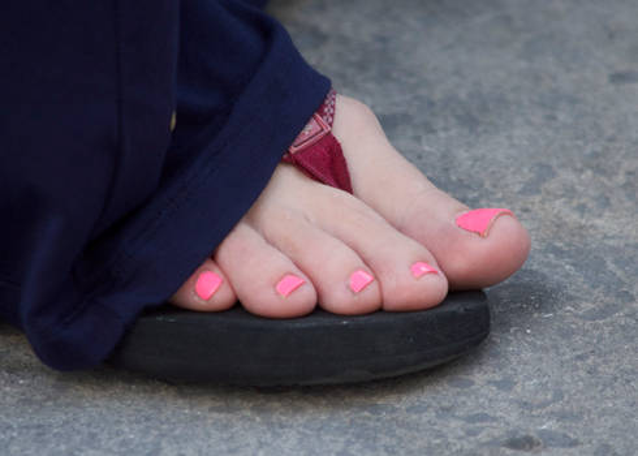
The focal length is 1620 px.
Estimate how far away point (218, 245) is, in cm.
46.3
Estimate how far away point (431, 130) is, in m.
0.62
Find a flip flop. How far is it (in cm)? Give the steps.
Location: (301, 344)
Endpoints: (108, 360), (488, 331)
Size in the image = √((488 - 108)² + (360 - 331)²) = 381 px
Actual size ≈ 10.5 cm
Distance = focal length · actual size / size in the image = 1620 · 10.5 / 381 = 44.6 cm
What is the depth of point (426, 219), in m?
0.48
